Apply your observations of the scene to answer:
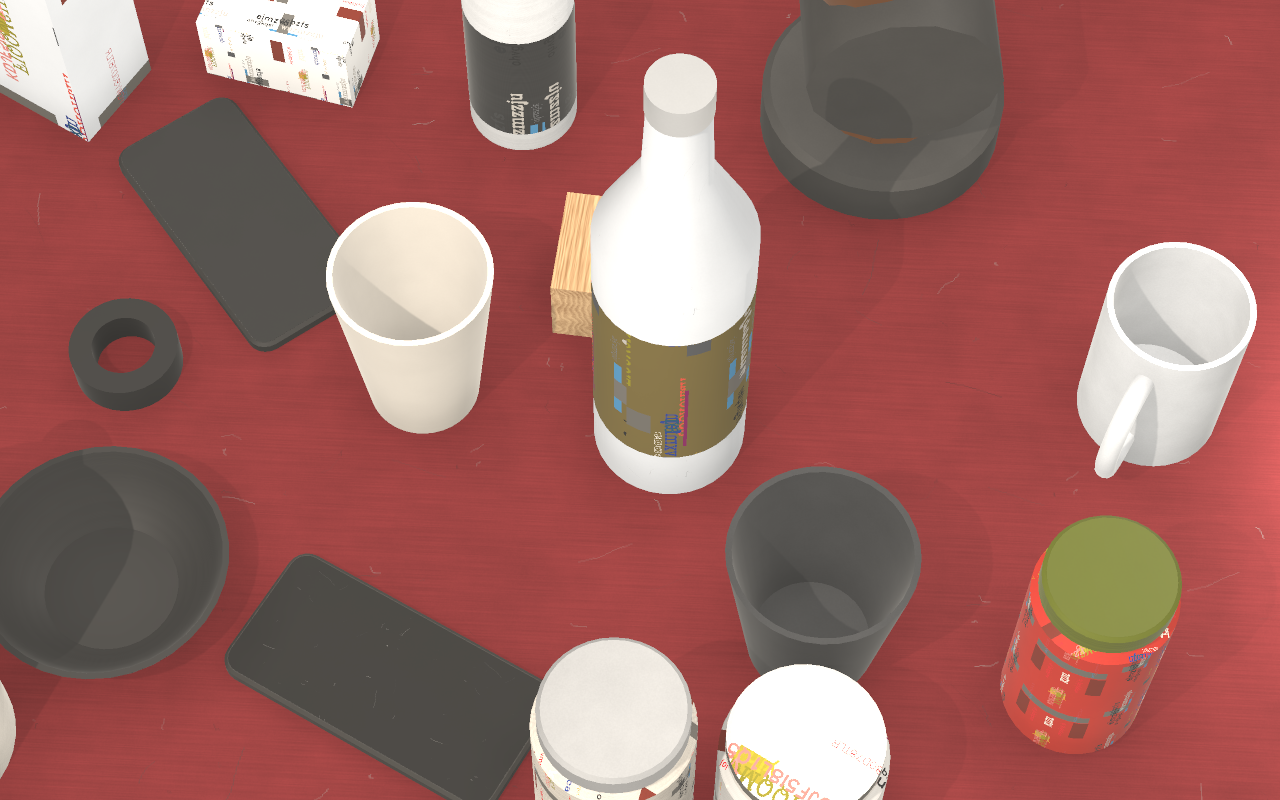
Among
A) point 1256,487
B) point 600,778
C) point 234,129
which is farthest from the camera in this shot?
point 234,129

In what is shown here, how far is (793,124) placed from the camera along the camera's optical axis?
142.9 centimetres

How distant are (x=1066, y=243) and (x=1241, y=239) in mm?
92

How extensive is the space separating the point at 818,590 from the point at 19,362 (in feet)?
1.391

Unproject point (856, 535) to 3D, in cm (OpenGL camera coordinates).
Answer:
(10.2, -6.4, -129.6)

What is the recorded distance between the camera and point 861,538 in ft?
4.248

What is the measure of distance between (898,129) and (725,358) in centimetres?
19.3

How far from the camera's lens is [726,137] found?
4.813 feet

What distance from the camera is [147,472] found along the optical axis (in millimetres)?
1340

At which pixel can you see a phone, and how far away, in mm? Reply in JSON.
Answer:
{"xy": [237, 220], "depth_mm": 1431}

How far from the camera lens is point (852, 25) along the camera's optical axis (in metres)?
1.318

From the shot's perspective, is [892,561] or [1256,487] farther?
[1256,487]

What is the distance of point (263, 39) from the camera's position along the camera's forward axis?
4.723 feet

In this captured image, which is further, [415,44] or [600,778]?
[415,44]

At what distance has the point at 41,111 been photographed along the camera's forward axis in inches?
57.69

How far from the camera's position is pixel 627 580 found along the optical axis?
134.3 cm

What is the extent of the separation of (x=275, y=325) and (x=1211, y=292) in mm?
470

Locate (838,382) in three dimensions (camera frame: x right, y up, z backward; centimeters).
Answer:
(10.1, 0.9, -139.6)
